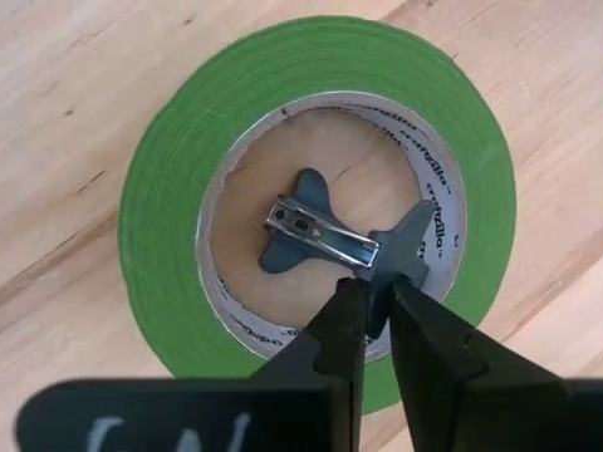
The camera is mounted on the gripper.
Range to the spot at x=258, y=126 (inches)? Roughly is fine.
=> About 4 inches
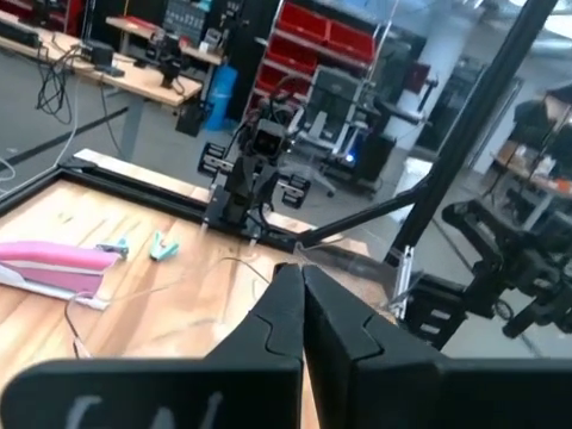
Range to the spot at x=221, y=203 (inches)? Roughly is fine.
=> About 34 inches
